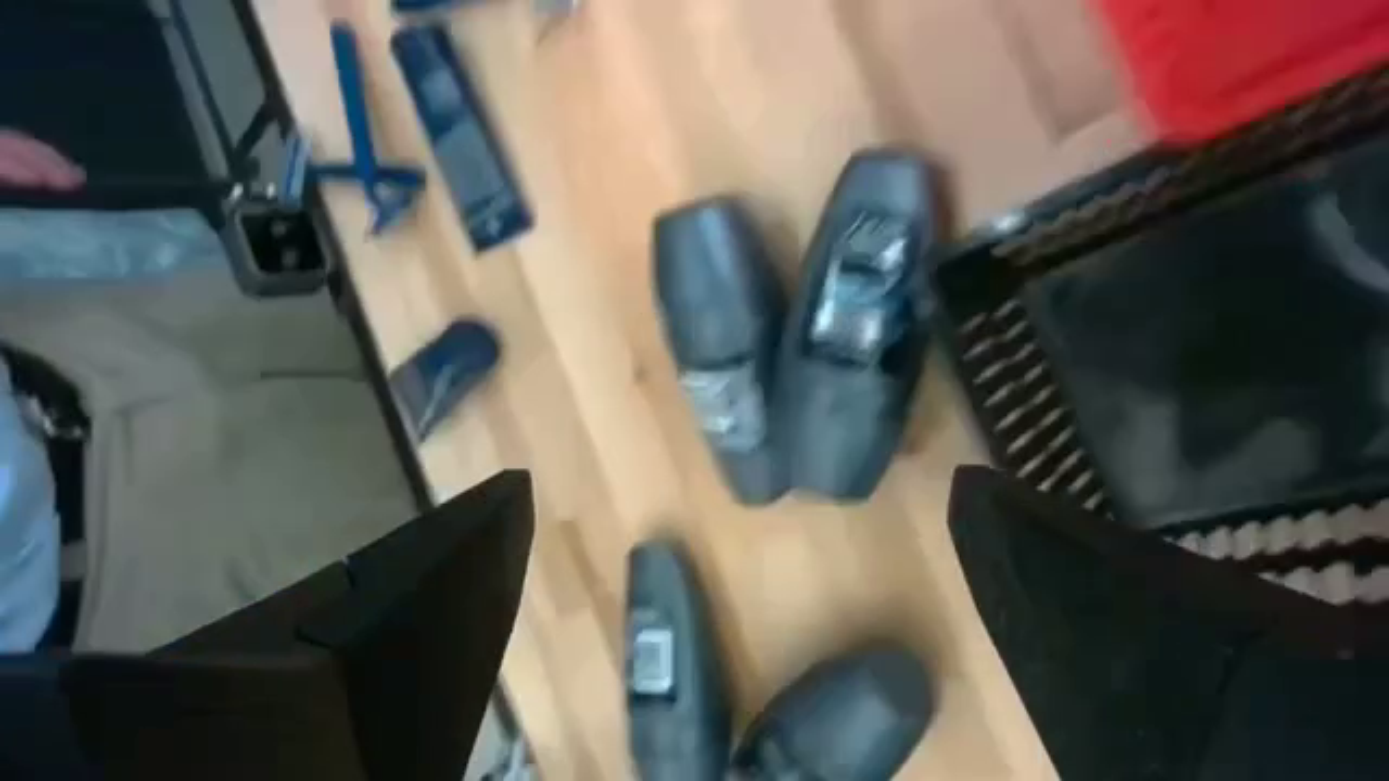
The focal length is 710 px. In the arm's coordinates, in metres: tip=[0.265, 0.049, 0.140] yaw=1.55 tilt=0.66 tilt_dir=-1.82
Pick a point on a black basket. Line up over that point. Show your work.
Black basket: pixel (1116, 205)
Spot straight below the gripper: (972, 382)
Offset right in the image ≈ 0.031 m
Offset up in the image ≈ 0.048 m
Image right, in the arm's axes = (cos(yaw), sin(yaw)) = (cos(1.55), sin(1.55)) = (0.021, 1.000)
Image up, in the arm's axes = (-sin(yaw), cos(yaw)) = (-1.000, 0.021)
Move = offset right · image right + offset up · image up = 0.031 · (0.021, 1.000) + 0.048 · (-1.000, 0.021) = (-0.047, 0.032) m
New position = tip + move = (0.265, 0.049) + (-0.047, 0.032) = (0.218, 0.081) m
Length of the move = √((-0.047)² + 0.032²) = 0.057 m
Already lined up (within 0.02 m)? 0.057 ≥ 0.02, so no
